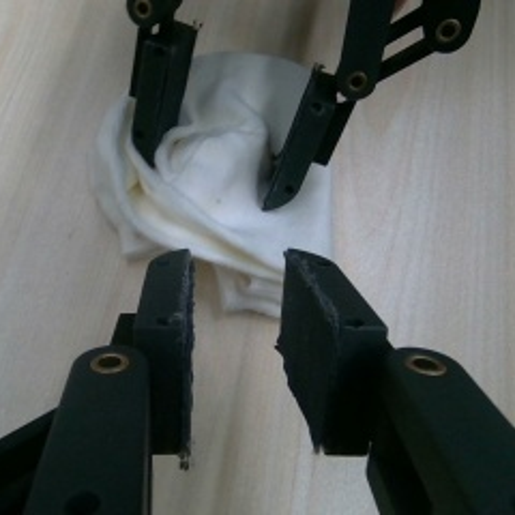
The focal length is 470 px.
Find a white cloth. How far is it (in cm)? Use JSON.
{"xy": [183, 204], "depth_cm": 13.0}
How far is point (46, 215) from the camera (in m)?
0.162
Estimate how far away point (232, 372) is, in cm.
14.5
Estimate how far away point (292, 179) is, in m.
0.138
